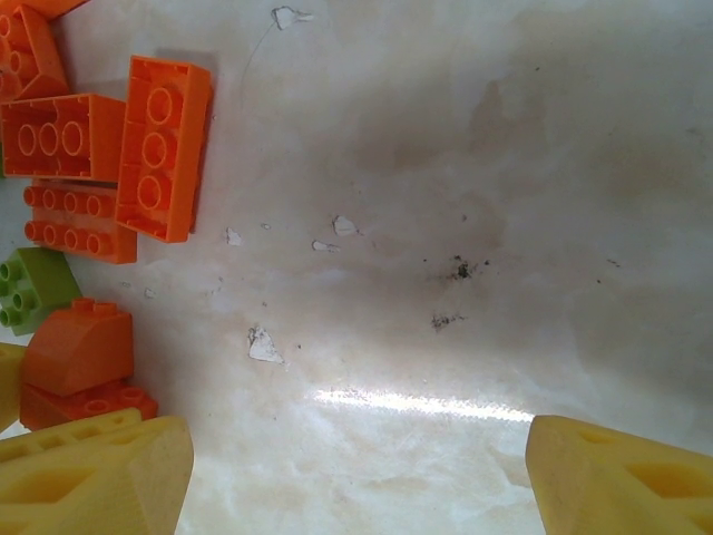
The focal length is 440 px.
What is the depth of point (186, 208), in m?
0.165
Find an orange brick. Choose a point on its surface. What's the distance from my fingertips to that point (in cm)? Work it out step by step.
Where the fingertips would meet: pixel (359, 437), depth ~ 9.3 cm
Orange brick: pixel (169, 91), depth ~ 15.6 cm
Forward = object depth - fingertip depth = 15.6 - 9.3 = 6.3 cm
Right of the fingertips ~ -6.8 cm
Down from the fingertips ~ -10.0 cm
Distance = sqrt(forward**2 + right**2 + down**2) = sqrt(6.3**2 + (-6.8)**2 + (-10.0)**2) = 13.6 cm
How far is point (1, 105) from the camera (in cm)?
18.5
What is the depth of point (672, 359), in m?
0.106
